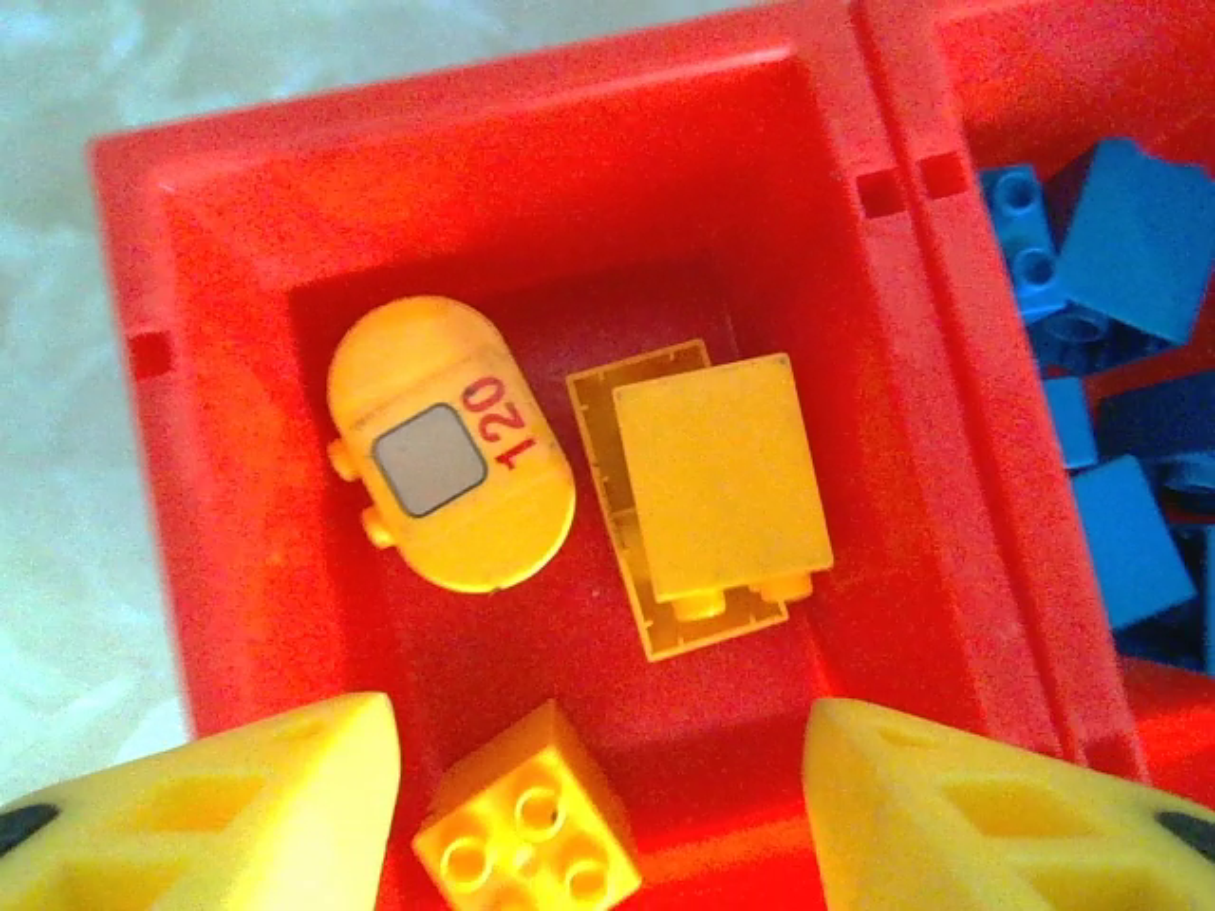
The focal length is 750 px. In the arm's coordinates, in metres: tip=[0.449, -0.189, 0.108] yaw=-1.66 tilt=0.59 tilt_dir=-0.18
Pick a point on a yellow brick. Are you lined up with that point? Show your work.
Yellow brick: pixel (524, 830)
Going straight down, the gripper lands at: (577, 651)
Offset right in the picture ~ -0.011 m
Offset up in the picture ~ -0.027 m
Picture right, in the arm's axes = (cos(yaw), sin(yaw)) = (cos(-1.66), sin(-1.66)) = (-0.089, -0.996)
Picture up, in the arm's axes = (-sin(yaw), cos(yaw)) = (0.996, -0.089)
Move = offset right * picture right + offset up * picture up = -0.011 * (-0.089, -0.996) + (-0.027) * (0.996, -0.089) = (-0.026, 0.013) m
Target = tip + move = (0.449, -0.189) + (-0.026, 0.013) = (0.423, -0.176) m
Distance to move = sqrt((-0.026)**2 + 0.013**2) = 0.029 m
Lined up (within 0.02 m)? 0.029 >= 0.02, so no
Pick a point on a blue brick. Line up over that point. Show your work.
Blue brick: pixel (1136, 560)
Going straight down, the gripper lands at: (577, 651)
Offset right in the picture ~ 0.114 m
Offset up in the picture ~ 0.022 m
Picture right, in the arm's axes = (cos(yaw), sin(yaw)) = (cos(-1.66), sin(-1.66)) = (-0.089, -0.996)
Picture up, in the arm's axes = (-sin(yaw), cos(yaw)) = (0.996, -0.089)
Move = offset right * picture right + offset up * picture up = 0.114 * (-0.089, -0.996) + 0.022 * (0.996, -0.089) = (0.012, -0.116) m
Target = tip + move = (0.449, -0.189) + (0.012, -0.116) = (0.461, -0.305) m
Distance to move = sqrt(0.012**2 + (-0.116)**2) = 0.117 m
Lined up already (within 0.02 m)? 0.117 >= 0.02, so no
